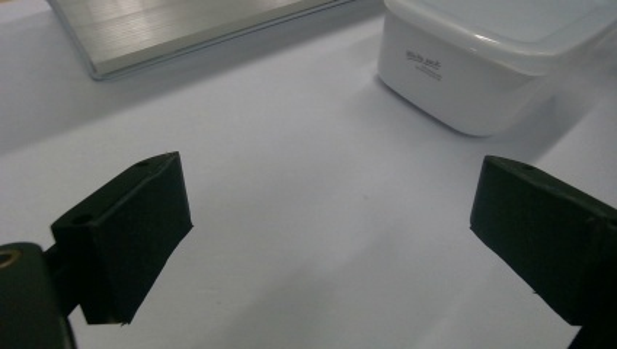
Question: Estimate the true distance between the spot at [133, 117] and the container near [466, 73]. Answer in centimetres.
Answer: roughly 20.9 cm

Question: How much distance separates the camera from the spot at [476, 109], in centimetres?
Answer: 18.6 cm, roughly.

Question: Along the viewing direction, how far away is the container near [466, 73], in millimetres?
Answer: That's 174 mm.

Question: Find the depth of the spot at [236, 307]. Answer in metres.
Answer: I'd say 0.132 m.

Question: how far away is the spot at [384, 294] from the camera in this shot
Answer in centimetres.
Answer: I'd say 13.7 cm.

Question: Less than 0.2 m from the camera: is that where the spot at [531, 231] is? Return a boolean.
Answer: true

